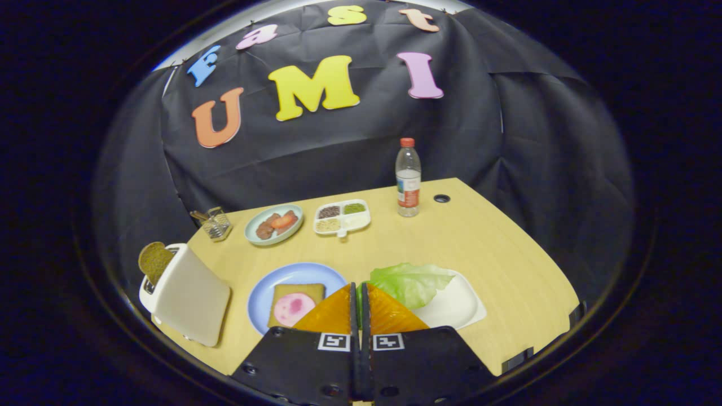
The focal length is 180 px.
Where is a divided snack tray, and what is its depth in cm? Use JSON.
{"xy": [352, 221], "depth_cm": 49.1}
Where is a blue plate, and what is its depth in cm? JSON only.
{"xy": [304, 272], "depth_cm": 33.1}
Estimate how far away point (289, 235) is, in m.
0.471
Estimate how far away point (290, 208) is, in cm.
59.4
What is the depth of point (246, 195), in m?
0.738
